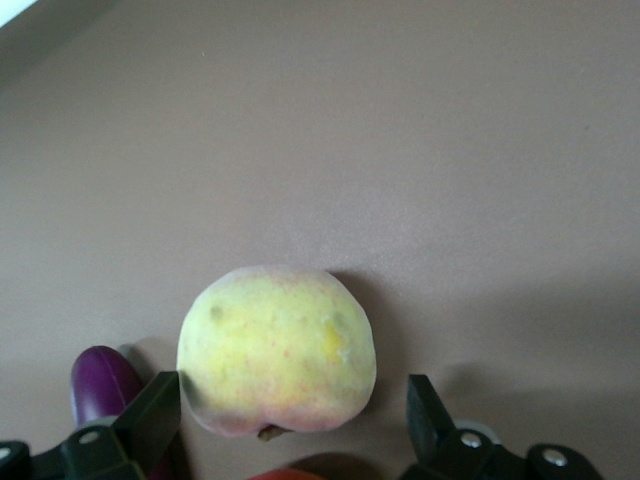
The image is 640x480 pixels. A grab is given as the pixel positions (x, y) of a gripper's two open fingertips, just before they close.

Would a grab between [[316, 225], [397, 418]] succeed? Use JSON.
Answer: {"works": false, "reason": "slips"}

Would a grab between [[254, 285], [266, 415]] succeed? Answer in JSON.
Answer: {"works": false, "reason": "too_narrow"}

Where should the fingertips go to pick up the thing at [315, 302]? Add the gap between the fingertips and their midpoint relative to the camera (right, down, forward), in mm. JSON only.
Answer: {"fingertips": [[255, 245], [317, 455]], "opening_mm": 90, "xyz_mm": [-16, 44, 163]}

